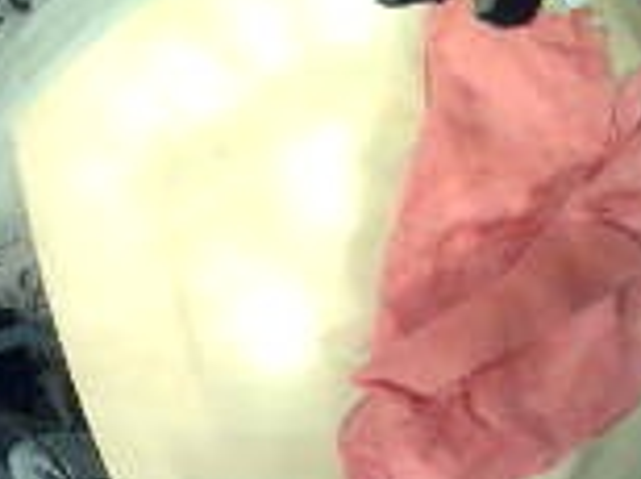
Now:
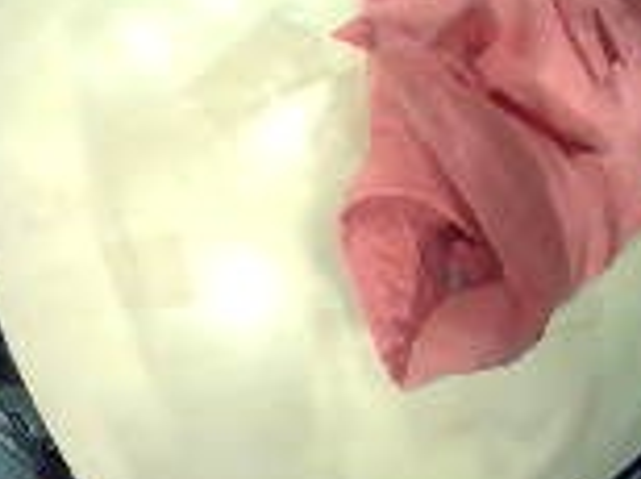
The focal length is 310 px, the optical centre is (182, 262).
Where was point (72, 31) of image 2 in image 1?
[198, 231]
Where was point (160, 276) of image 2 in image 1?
[267, 461]
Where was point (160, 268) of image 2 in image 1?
[268, 456]
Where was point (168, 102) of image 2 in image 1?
[298, 341]
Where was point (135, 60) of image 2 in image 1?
[269, 292]
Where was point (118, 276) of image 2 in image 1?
[229, 452]
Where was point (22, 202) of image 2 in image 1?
[135, 367]
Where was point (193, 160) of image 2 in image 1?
[313, 393]
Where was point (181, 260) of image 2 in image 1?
[288, 455]
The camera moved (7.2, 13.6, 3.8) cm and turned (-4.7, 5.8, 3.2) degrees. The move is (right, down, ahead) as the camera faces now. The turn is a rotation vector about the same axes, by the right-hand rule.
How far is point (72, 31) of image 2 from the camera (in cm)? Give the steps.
In image 1: (198, 231)
Lens distortion: too large to triangulate
Depth by eye ~ 19.8 cm
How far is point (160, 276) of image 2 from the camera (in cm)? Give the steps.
In image 1: (267, 461)
Lens distortion: too large to triangulate
Depth by eye ~ 21.1 cm
